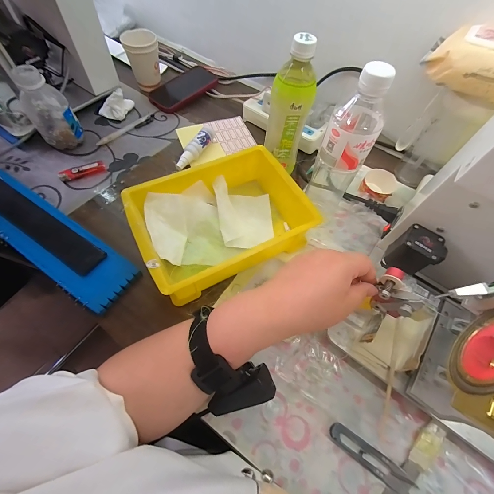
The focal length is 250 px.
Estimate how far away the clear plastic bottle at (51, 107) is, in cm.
44.4
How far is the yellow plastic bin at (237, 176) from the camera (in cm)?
39.0
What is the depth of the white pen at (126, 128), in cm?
52.2
